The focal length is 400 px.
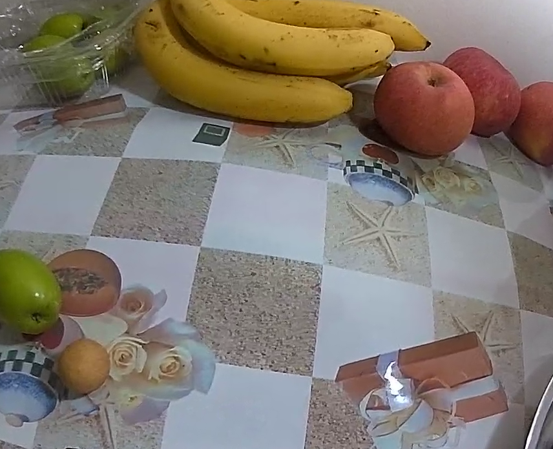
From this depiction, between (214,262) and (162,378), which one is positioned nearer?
(162,378)

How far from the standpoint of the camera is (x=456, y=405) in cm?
17.9

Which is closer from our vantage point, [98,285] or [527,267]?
[98,285]

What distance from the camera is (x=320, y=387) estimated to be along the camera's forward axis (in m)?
0.177

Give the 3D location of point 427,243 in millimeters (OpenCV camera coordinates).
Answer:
(93, 8, 234)

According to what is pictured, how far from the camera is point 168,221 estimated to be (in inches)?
8.71

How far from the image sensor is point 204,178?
0.241 metres

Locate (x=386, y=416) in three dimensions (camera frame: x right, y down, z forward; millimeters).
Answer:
(55, 91, 172)

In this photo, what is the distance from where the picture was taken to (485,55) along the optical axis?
293mm

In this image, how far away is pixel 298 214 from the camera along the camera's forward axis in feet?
0.760

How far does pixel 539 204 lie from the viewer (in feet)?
0.924

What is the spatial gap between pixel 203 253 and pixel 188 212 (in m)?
0.029

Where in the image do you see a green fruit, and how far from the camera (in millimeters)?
[23,291], 159 millimeters

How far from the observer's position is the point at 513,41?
317 mm

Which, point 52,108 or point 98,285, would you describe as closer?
point 98,285

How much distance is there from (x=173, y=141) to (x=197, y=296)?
116mm

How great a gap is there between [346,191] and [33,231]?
0.194 meters

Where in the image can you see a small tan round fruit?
(83, 367)

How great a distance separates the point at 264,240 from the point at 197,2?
17.9cm
